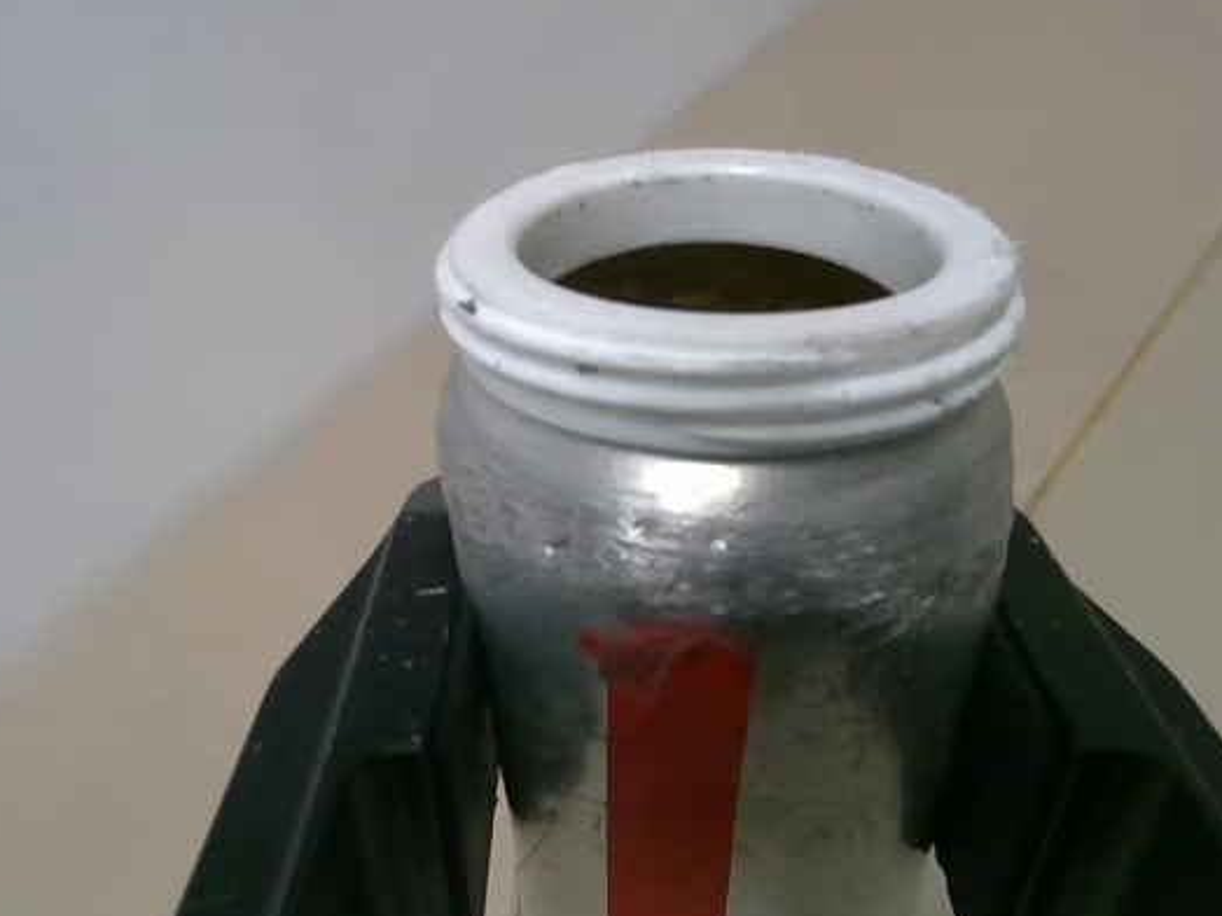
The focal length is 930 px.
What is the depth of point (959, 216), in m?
0.07
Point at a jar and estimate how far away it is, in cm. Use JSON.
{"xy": [725, 461], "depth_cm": 5.5}
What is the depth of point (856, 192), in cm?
6.9
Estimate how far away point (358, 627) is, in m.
0.07
